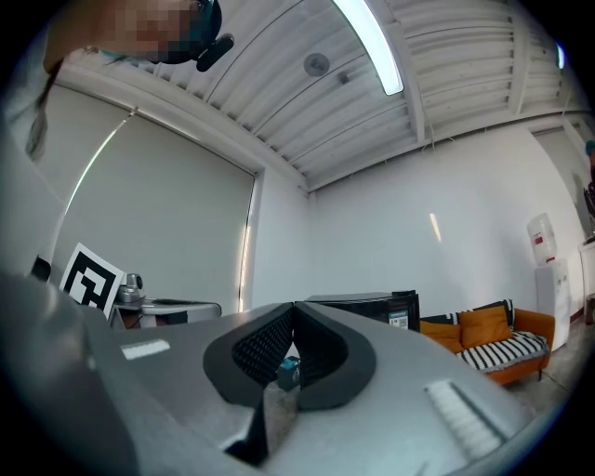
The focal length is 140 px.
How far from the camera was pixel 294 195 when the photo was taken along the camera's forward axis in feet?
6.916

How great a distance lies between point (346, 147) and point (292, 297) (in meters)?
2.126

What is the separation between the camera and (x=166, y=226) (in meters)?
0.985

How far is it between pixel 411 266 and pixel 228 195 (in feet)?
7.200

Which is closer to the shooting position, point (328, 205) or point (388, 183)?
point (388, 183)

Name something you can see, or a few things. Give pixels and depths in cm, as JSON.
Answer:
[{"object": "fridge", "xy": [372, 306], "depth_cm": 36.5}]

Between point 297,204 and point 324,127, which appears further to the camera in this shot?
point 297,204

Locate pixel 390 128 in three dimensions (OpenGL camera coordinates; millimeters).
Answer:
(1244, 1358, -1349)

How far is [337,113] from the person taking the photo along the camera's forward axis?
1.295m

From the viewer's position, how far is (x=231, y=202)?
1.539 meters

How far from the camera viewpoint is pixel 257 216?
5.025ft

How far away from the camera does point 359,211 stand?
181.9cm

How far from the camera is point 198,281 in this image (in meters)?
1.102

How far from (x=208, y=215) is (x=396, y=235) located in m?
2.078

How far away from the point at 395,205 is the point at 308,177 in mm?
1460

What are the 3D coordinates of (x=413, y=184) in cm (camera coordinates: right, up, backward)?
(147.8, 61.5, -139.2)

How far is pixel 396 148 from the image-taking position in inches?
57.74

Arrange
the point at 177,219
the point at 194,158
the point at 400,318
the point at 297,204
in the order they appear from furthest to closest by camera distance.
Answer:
the point at 297,204
the point at 194,158
the point at 177,219
the point at 400,318
